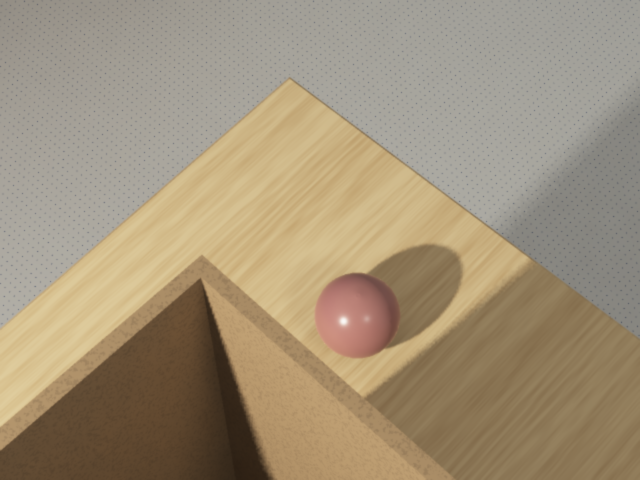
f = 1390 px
**Question:** Which is nearest the camera out of the point at (615,52) and the ball @ (357,315)?
**Answer:** ball @ (357,315)

**Question:** the depth at the point at (182,426) (meters)?
**Answer:** 0.494

**Question:** From the ball @ (357,315), how far is the point at (335,326) (meters)?
**Answer:** 0.012

